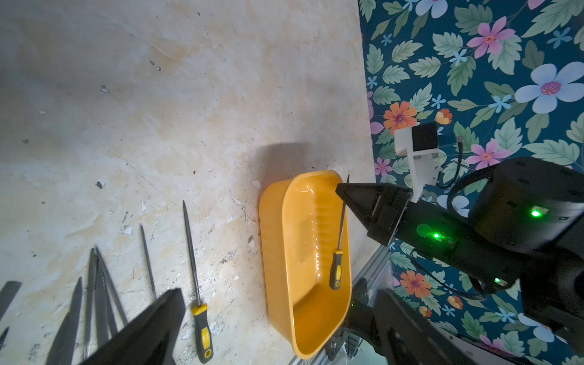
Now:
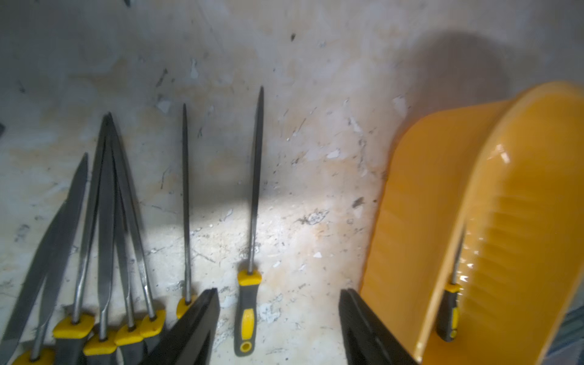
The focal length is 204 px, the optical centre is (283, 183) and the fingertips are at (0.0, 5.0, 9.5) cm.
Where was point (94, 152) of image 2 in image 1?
[86, 274]
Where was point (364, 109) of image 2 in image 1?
[239, 191]
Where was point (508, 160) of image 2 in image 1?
[313, 192]
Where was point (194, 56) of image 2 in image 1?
[142, 199]
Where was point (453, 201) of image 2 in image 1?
[281, 228]
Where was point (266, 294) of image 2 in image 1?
[212, 316]
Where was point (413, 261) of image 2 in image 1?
[278, 259]
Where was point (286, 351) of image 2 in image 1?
[233, 349]
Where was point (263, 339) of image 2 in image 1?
[217, 348]
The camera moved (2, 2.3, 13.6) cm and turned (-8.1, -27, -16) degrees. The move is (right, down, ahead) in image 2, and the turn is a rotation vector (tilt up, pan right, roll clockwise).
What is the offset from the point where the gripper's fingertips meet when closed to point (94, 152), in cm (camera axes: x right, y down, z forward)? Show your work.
Match in image 1: (86, 274)
Lens distortion: small
Without the rotation = (86, 274) rotated by (8.1, 27, 16) degrees = (215, 193)
Shift in x = 215 - 94 = 121 px
Pixels from centre = 215 - 283 = -68 px
Depth = (focal length * move right - pixels from centre * move ahead) / shift = (204 * 2 - (-68) * 13.6) / 121 = (408 - (-924.8)) / 121 = 1332.8 / 121 = 11.0 cm
Right of the camera = (x - centre x) * depth / focal length = (94 - 283) * 11.0 / 204 = -10.2 cm
Down from the camera = (y - centre y) * depth / focal length = (152 - 183) * 11.0 / 204 = -1.7 cm
Offset = (right, down, depth) - fingertips = (-10.2, -1.7, 11.0) - (0.0, 5.0, 9.5) = (-10.2, -6.7, 1.5) cm
If I closed now, would that point be between the fingertips? no
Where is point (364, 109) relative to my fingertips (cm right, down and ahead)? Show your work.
Match in image 1: (239, 191)
Lens distortion: small, but non-square pixels can throw off triangulation
Estimated depth ~ 15.0 cm
Right of the camera ~ 6.0 cm
Down from the camera ~ -5.1 cm
Offset = (right, down, depth) - fingertips = (6.0, -5.1, 15.0) - (0.0, 5.0, 9.5) = (6.0, -10.1, 5.5) cm
If I closed now, would that point be between the fingertips? no
